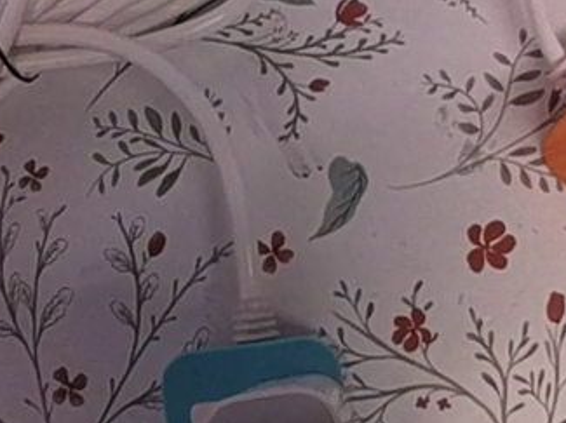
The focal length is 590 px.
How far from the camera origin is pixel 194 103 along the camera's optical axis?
0.176 metres

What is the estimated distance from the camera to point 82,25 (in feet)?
0.586

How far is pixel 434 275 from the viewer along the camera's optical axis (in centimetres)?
17.9

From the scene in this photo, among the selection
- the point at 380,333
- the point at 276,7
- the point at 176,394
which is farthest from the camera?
the point at 276,7

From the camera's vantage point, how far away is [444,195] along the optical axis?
183mm

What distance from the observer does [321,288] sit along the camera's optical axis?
18.3 cm

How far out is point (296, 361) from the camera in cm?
14.9

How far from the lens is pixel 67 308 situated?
192 mm

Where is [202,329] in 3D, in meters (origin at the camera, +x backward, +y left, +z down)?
(-0.185, 0.026, 0.037)

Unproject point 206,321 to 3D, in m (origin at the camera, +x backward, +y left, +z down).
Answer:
(-0.185, 0.024, 0.035)

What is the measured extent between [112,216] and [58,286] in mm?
31

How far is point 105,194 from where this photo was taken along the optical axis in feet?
0.651

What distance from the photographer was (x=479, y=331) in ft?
0.568

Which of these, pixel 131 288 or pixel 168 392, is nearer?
pixel 168 392

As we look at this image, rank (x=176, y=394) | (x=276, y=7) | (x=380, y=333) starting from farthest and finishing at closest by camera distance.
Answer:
(x=276, y=7)
(x=380, y=333)
(x=176, y=394)

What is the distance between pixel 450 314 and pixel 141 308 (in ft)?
0.321

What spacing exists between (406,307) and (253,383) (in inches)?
2.20

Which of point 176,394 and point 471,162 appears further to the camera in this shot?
point 471,162

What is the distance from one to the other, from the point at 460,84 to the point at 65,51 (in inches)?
5.18

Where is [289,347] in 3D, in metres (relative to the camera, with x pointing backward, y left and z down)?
(-0.150, -0.002, 0.035)

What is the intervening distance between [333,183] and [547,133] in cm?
7.4

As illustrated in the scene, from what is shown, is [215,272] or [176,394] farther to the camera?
[215,272]

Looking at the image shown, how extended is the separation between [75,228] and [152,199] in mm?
30
